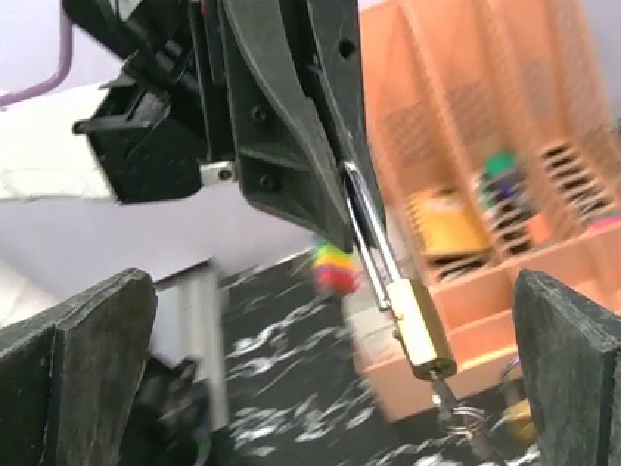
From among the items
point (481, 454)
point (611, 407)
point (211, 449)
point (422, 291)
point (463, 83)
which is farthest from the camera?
point (463, 83)

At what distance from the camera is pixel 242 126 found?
269 millimetres

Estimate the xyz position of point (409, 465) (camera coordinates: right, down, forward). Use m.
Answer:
(0.093, 0.214, 0.593)

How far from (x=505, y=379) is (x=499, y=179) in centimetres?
28.5

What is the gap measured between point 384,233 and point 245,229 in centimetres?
69.4

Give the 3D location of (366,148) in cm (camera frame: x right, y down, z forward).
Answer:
(2.1, -3.1, 23.4)

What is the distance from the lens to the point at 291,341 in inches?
30.11

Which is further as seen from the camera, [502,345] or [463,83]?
[463,83]

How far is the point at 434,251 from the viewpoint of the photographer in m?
0.73

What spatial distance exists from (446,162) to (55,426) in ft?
2.47

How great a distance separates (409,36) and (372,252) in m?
0.54

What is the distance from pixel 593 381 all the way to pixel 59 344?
3.33 inches

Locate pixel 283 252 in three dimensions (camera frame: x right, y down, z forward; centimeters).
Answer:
(-3.5, 2.8, 93.1)

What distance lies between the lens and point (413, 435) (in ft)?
2.01

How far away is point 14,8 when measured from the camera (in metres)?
0.69

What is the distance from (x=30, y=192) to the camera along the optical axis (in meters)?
0.41

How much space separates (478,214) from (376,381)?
0.25 m

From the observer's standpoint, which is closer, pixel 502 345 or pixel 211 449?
pixel 502 345

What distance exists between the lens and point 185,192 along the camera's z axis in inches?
15.41

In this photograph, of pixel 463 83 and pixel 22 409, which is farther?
pixel 463 83

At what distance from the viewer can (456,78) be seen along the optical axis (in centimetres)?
74.8

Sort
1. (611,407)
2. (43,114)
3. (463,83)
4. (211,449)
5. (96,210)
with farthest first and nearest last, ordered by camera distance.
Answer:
(96,210) → (463,83) → (211,449) → (43,114) → (611,407)

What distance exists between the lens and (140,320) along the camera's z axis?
0.15 metres
